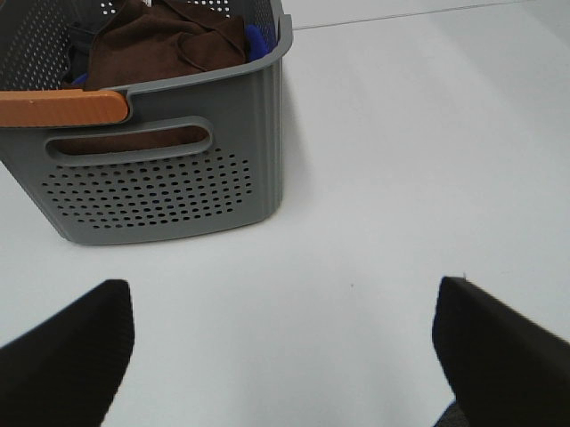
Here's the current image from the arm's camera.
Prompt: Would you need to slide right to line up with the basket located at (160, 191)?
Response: No

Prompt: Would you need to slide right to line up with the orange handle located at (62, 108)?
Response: No

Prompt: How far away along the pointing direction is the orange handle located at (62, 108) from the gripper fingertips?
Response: Around 7.4 in

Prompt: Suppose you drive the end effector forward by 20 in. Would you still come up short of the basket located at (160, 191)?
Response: No

